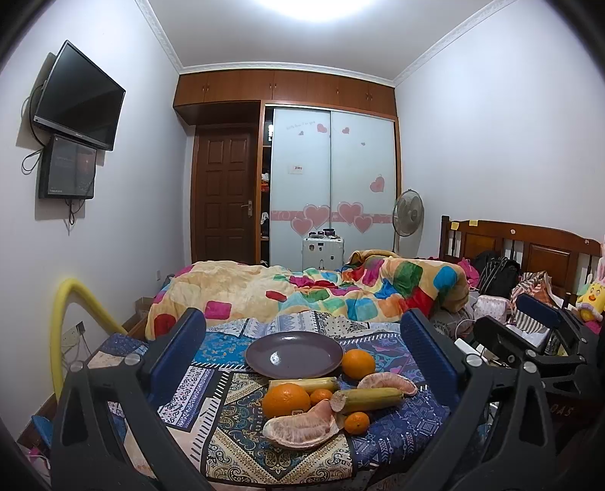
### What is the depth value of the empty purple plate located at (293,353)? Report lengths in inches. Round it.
The depth is 18 inches.

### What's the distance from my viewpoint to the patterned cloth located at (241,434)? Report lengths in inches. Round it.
Its depth is about 9 inches.

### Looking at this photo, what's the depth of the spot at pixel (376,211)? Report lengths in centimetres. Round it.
241 centimetres or so.

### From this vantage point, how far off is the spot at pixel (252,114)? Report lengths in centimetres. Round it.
Looks like 243 centimetres.

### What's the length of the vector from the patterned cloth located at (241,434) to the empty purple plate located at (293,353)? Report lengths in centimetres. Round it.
About 24 centimetres.

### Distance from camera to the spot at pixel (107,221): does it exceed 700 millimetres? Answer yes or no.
yes

